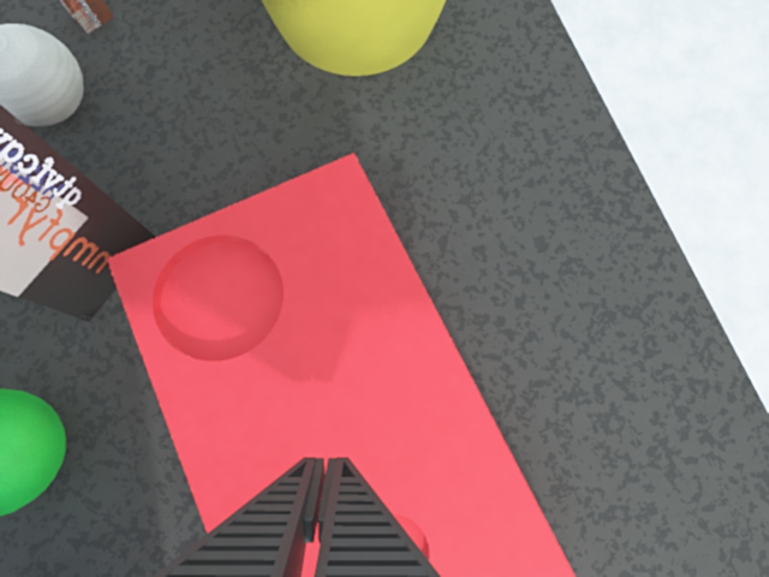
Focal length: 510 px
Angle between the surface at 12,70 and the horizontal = 35°
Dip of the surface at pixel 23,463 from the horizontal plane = 61°
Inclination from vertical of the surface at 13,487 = 27°
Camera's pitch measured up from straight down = 15°
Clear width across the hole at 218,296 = 5 cm
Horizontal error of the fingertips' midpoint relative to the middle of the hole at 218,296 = 7 cm
